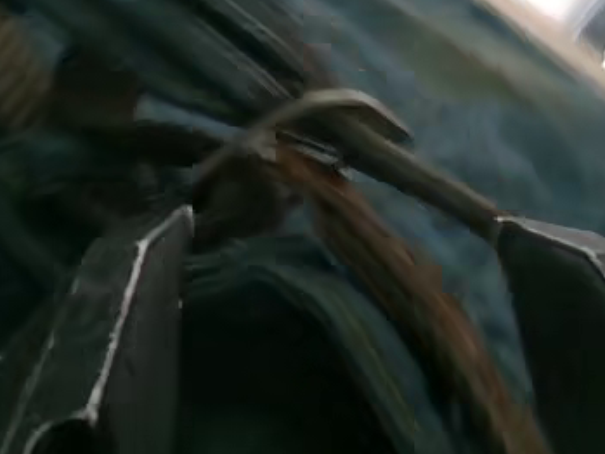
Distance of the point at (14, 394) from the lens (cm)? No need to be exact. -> It's 6 centimetres away.
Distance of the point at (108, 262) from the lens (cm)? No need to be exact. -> Close to 8 centimetres.
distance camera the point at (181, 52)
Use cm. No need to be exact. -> It's roughly 12 centimetres from the lens.
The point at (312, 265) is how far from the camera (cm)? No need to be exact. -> Somewhere near 13 centimetres.
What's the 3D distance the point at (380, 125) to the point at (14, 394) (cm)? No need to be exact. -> Somewhere around 9 centimetres.
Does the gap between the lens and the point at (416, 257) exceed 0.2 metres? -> no
